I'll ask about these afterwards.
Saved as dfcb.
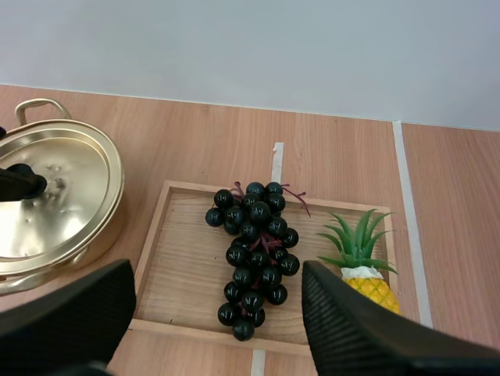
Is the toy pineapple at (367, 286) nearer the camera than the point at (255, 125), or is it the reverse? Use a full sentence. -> Between the point at (255, 125) and the toy pineapple at (367, 286), the nearer to the camera turns out to be the toy pineapple at (367, 286).
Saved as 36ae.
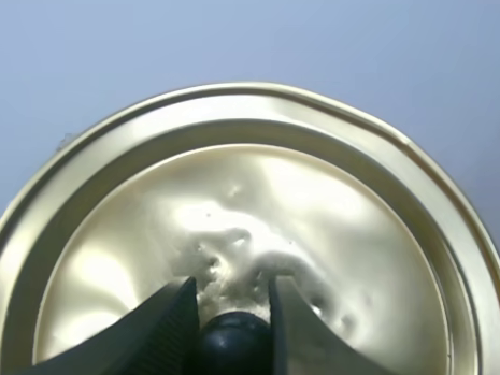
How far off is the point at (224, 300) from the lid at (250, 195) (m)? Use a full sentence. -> As the crow flies, the lid at (250, 195) to the point at (224, 300) is 0.035 m.
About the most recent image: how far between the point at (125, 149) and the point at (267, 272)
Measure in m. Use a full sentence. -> Between the point at (125, 149) and the point at (267, 272), the distance is 0.061 m.
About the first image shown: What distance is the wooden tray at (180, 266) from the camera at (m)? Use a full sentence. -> The wooden tray at (180, 266) has a depth from the camera of 0.321 m.
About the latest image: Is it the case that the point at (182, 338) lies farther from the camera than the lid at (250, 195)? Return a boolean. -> false
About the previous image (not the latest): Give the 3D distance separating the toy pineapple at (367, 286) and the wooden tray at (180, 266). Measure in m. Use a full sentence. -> The Euclidean distance from the toy pineapple at (367, 286) to the wooden tray at (180, 266) measures 0.186 m.
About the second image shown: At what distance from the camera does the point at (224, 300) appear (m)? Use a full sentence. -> The camera is separated from the point at (224, 300) by 0.135 m.
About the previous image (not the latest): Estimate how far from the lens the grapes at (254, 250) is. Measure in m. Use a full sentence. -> The picture puts the grapes at (254, 250) at a depth of 0.292 m.
